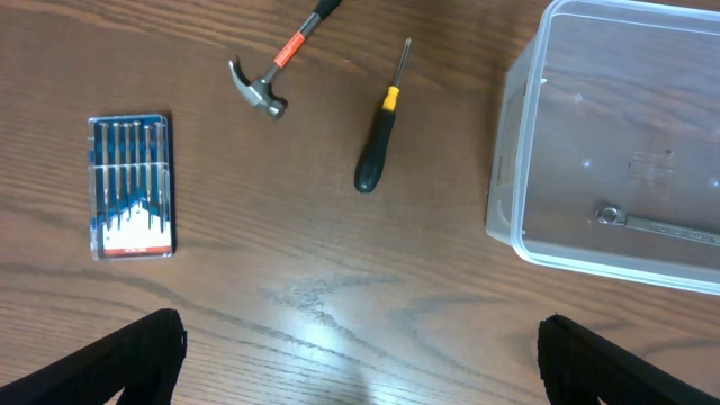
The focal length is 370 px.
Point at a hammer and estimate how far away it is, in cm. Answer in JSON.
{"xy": [255, 90], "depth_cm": 33.7}
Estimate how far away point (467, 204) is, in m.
0.34
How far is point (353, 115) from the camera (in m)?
0.34
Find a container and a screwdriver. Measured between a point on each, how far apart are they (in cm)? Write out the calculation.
Container: pixel (609, 142), depth ~ 33.7 cm
Screwdriver: pixel (368, 172), depth ~ 32.9 cm
Gap in the image plane ~ 22.6 cm
Depth gap = 33.7 - 32.9 = 0.8 cm
Straight-line distance = sqrt(gap in the image plane**2 + depth gap**2) = sqrt(22.6**2 + 0.8**2) = 22.6 cm
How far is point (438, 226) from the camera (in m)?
0.34
